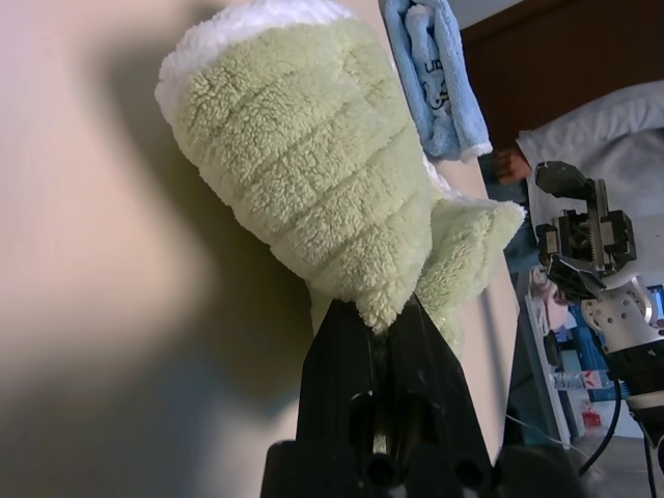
What's the camera's distance to the point at column 253, row 269?
(1) 13.9 cm (2) 6.4 cm
(1)
Depth to the point at column 253, row 185, please.
(1) 17.3 cm (2) 9.2 cm (3) 4.9 cm
(2)
Is the point at column 330, row 221 less than 6.2 cm out from the lens?
(1) Yes (2) No
(2)
What's the distance to the point at column 438, row 344 from the camera position?
(1) 5.0 cm (2) 8.8 cm
(2)
Estimate the distance from the camera to the point at column 281, row 134.
(1) 24.7 cm (2) 8.9 cm (3) 5.4 cm (4) 14.8 cm
(2)
Depth comparison between the point at column 261, row 161 and the point at column 439, row 132: which is farther?
(1) the point at column 261, row 161 (2) the point at column 439, row 132
(2)
